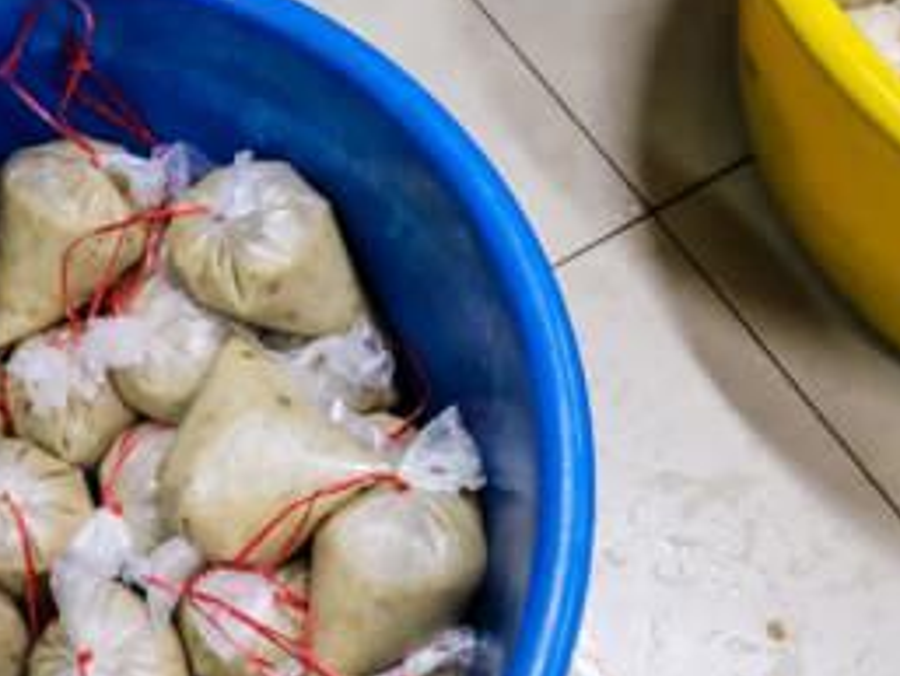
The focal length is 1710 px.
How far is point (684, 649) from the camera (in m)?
1.195
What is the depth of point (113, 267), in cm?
114.1
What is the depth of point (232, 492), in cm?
103.5
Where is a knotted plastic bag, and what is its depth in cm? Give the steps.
Position in the image: (400, 555)
Edges: (337, 667), (471, 436)
Size in the image = sqrt((471 - 337)^2 + (667 - 436)^2) = 267 px
Real size ≈ 15.8 cm
Depth = focal length * real size / size in the image = 1710 * 15.8 / 267 = 101.2 cm
